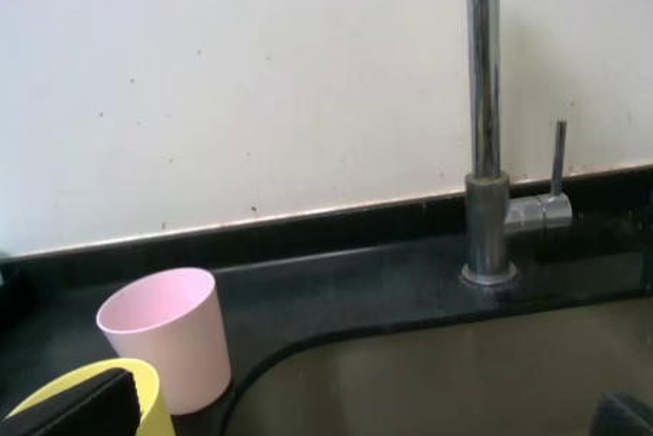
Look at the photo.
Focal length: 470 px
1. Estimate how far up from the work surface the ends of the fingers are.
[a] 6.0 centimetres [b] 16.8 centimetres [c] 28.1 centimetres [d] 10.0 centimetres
b
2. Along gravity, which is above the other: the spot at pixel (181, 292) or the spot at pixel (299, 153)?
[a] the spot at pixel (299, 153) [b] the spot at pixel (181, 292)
a
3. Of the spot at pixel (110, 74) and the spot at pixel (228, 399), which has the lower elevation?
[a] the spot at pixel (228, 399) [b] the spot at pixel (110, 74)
a
